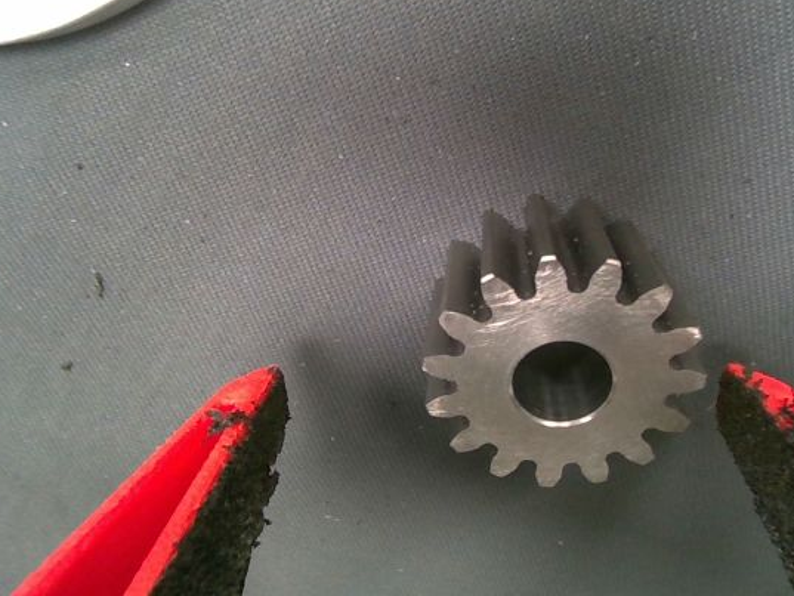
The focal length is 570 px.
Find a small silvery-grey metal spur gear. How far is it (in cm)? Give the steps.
Pixel: (572, 370)
Opposite edges: (443, 417), (661, 277)
Size in pixels = sqrt((661 - 443)^2 + (417 - 277)^2) = 259 px
Physical size: about 3.9 cm
Depth = focal length * physical size / size in pixels = 570 * 3.9 / 259 = 8.6 cm
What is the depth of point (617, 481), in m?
0.124
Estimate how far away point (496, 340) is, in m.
0.082
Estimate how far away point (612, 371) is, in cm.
8.3
